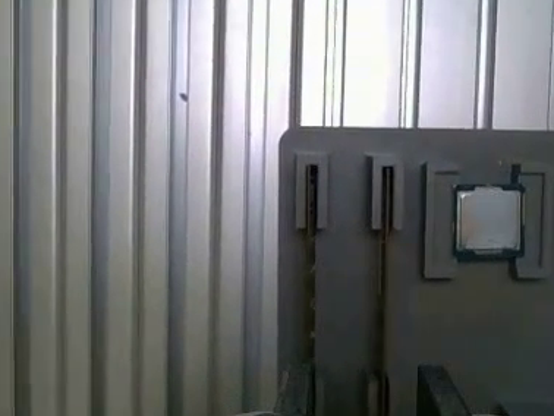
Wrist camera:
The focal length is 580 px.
The z-distance from the camera to point (214, 271) is 0.306 m.
The camera's distance to point (317, 173) comes out to 0.275 m.
Point (188, 406) and point (107, 286) are 0.076 m apart.
Looking through the camera, point (107, 286) is about 0.308 m away.
The camera's distance to point (6, 85) comes out to 0.303 m.
Point (330, 402) lies at roughly 0.301 m from the camera.
From the viewpoint of this photo, point (271, 128) is 0.298 m away.
